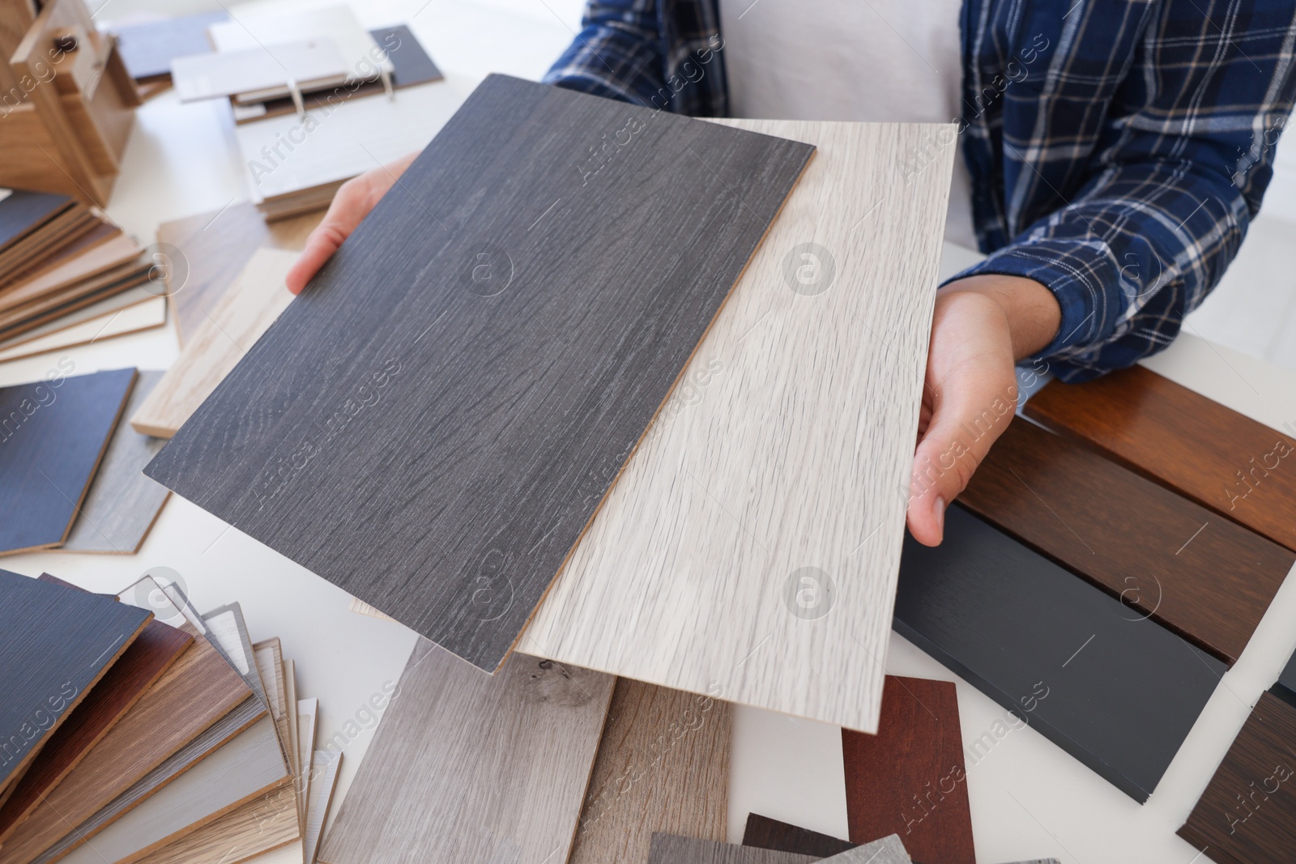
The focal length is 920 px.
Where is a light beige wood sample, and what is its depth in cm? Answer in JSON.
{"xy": [777, 457], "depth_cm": 42.2}
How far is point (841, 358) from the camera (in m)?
0.450
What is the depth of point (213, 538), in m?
0.571
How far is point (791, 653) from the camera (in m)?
0.369
